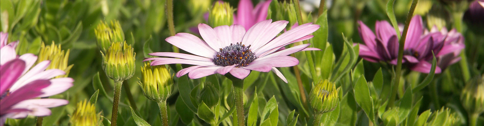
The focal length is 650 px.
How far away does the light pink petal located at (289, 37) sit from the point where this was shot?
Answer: 0.236m
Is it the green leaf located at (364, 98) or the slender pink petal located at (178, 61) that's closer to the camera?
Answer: The slender pink petal
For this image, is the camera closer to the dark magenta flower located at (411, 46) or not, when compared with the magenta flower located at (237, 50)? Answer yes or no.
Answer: No
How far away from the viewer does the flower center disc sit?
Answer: 0.244m
